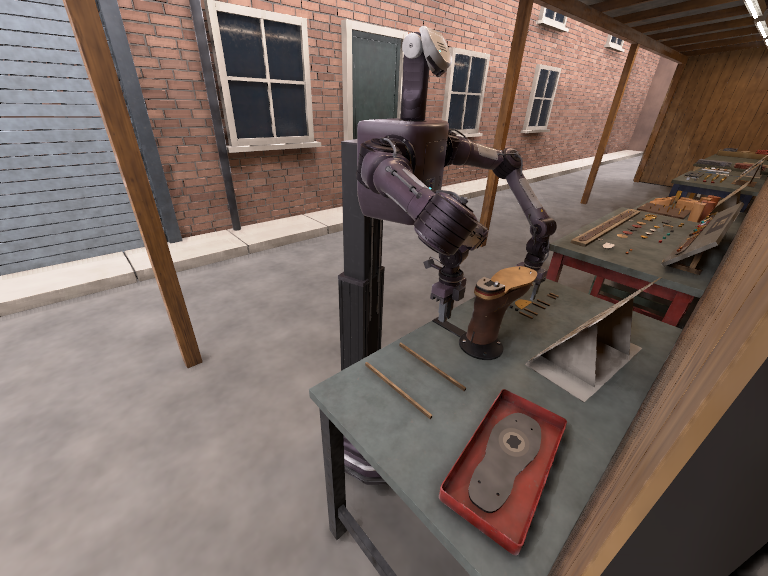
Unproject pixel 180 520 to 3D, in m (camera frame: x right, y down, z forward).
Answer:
(-0.811, 0.927, 1.344)

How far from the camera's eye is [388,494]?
146.1cm

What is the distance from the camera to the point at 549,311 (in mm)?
1376

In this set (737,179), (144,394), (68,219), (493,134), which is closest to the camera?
(144,394)

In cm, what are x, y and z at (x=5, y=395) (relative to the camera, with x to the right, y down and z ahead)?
(-207.9, 59.1, 185.3)

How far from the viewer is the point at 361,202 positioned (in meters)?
0.994

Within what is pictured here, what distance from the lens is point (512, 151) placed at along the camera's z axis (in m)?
1.262

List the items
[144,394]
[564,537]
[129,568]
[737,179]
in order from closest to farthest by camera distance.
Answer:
[564,537]
[129,568]
[144,394]
[737,179]

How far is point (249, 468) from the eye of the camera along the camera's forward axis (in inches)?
60.65

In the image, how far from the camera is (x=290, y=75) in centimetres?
368.6

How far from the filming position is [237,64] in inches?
130.61

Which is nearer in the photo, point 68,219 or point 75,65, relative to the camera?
point 75,65

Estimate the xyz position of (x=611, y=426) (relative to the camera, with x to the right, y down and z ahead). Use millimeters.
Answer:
(601, 366, 891)

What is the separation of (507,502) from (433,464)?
16.7 centimetres

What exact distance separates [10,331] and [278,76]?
3212 mm

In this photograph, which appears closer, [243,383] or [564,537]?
[564,537]

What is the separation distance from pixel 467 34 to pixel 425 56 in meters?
5.676

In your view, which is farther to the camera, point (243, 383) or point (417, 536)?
point (243, 383)

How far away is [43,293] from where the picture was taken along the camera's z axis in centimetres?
258.1

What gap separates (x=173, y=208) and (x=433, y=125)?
337.0 cm

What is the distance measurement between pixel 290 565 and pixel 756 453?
4.973ft

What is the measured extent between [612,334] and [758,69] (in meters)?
8.781

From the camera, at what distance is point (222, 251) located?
11.087 ft
